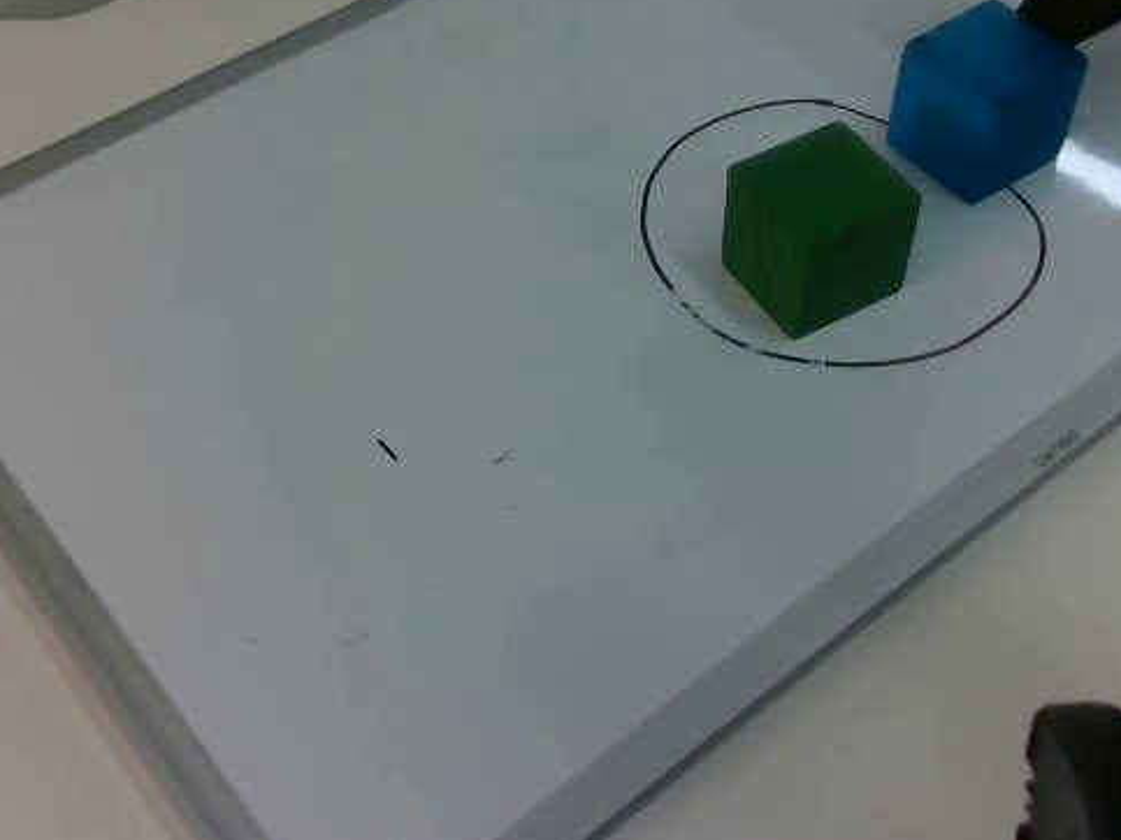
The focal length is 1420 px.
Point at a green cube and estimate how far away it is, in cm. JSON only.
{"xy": [820, 216], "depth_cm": 49.6}
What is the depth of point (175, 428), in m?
0.514
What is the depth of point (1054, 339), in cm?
52.2
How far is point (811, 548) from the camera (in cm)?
46.7
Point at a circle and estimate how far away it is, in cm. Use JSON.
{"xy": [1001, 251], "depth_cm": 55.4}
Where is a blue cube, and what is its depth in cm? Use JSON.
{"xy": [989, 89], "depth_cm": 53.2}
